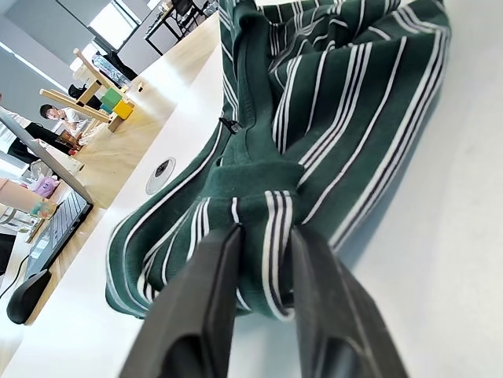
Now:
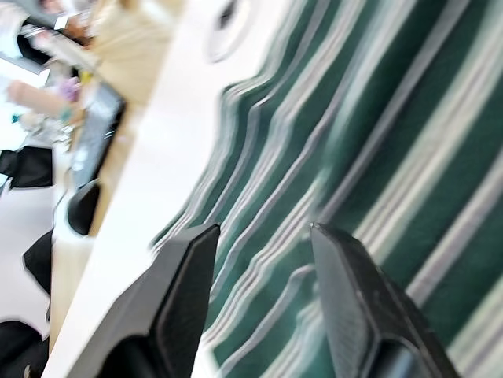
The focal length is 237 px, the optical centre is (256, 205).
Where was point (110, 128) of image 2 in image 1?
[73, 225]
